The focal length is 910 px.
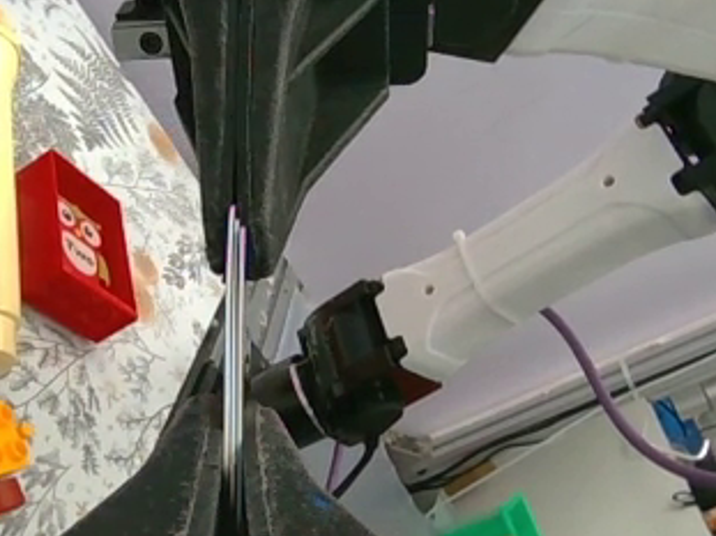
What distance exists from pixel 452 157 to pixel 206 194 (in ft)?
2.343

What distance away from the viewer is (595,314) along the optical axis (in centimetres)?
90.9

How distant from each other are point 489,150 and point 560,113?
0.069 m

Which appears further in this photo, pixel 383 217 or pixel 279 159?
pixel 383 217

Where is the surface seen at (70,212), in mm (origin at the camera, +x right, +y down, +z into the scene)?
(-171, -33, 522)

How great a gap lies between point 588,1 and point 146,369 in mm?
348

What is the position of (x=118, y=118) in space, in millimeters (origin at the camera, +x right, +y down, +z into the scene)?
(-194, -121, 717)

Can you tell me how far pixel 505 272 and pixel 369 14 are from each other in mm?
356

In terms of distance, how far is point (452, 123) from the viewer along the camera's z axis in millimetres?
842

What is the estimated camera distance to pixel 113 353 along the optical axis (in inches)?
21.13

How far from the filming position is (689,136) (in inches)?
20.10

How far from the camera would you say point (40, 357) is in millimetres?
466

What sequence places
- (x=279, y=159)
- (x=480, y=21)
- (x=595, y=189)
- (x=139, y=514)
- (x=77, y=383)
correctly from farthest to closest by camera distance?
1. (x=595, y=189)
2. (x=77, y=383)
3. (x=480, y=21)
4. (x=279, y=159)
5. (x=139, y=514)

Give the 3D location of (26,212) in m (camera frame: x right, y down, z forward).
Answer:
(-0.187, -0.031, 0.493)

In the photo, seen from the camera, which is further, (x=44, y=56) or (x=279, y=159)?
(x=44, y=56)

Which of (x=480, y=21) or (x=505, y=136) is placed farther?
(x=505, y=136)

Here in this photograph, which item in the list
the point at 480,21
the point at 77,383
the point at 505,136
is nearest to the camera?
the point at 480,21

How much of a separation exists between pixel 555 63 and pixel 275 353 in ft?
1.150

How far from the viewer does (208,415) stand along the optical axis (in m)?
0.130

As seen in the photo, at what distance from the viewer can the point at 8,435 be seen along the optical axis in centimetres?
36.7

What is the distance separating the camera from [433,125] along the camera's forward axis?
2.770 feet

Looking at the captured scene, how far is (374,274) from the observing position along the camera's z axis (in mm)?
917
